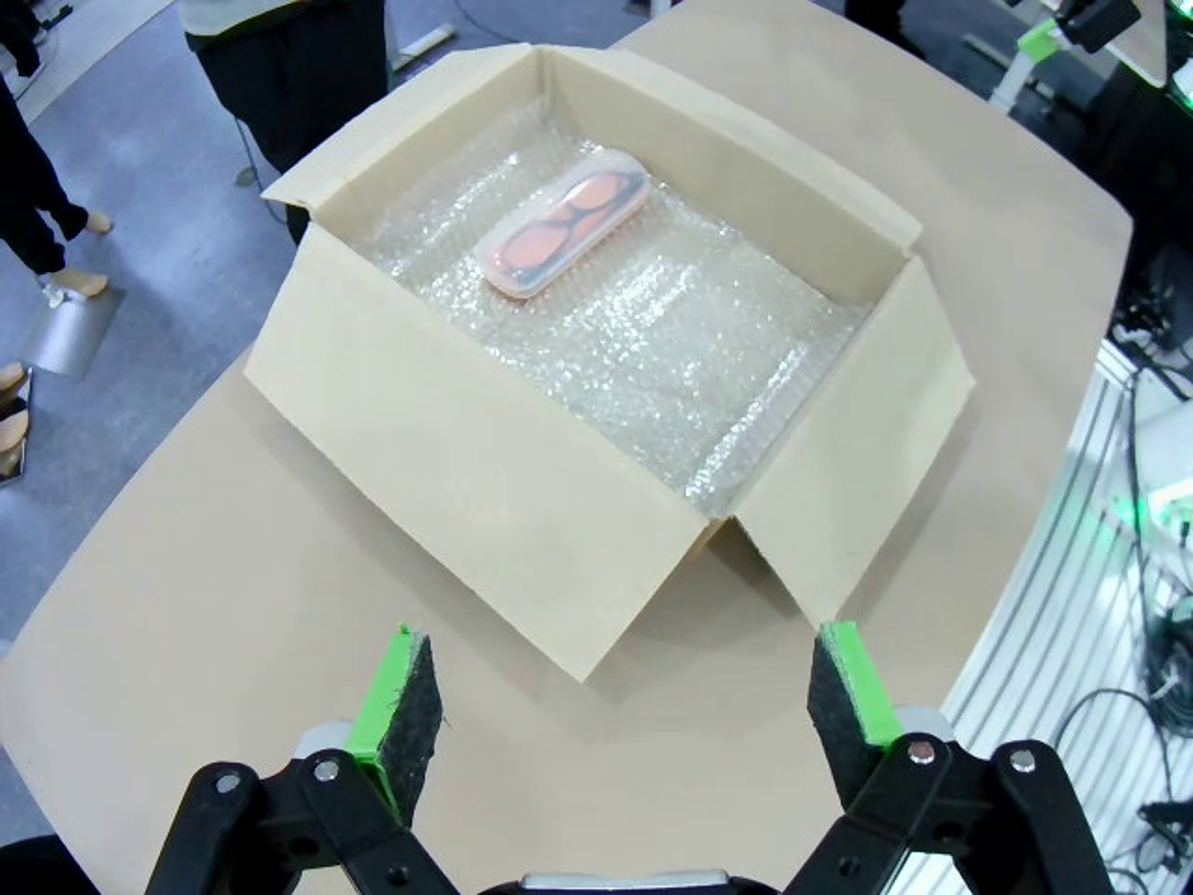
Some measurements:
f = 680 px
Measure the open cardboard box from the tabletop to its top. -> In this pose, the height of the open cardboard box is 10.5 cm.
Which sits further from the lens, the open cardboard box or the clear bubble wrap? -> Of the clear bubble wrap and the open cardboard box, the one farther from the camera is the clear bubble wrap.
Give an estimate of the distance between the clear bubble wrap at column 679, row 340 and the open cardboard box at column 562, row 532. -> A string stretched from the clear bubble wrap at column 679, row 340 to the open cardboard box at column 562, row 532 would measure 19.5 cm.
